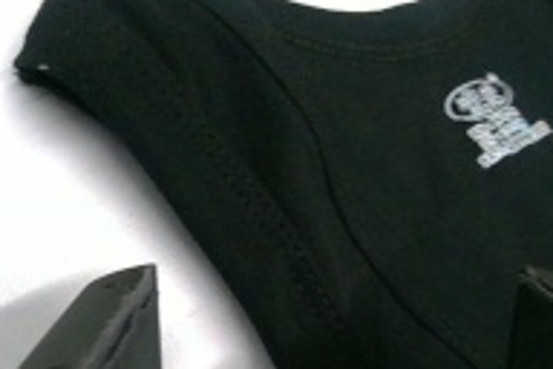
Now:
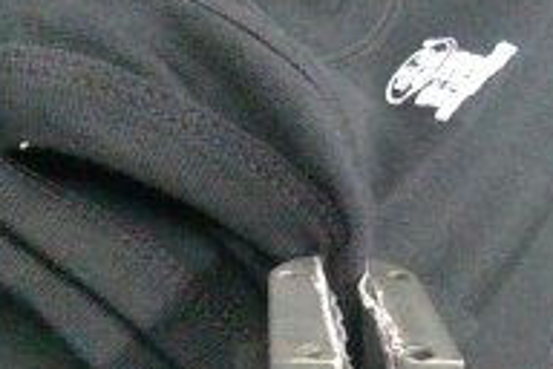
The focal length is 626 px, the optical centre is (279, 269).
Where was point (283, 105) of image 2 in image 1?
moved
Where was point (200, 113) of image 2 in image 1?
moved
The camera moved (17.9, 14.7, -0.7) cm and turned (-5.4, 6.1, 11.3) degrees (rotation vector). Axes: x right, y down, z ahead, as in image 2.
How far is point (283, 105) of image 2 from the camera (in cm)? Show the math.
In image 1: it moved, so can't triangulate
Estimated depth ≈ 9.5 cm
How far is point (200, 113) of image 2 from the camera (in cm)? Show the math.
In image 1: it moved, so can't triangulate
Estimated depth ≈ 9.2 cm
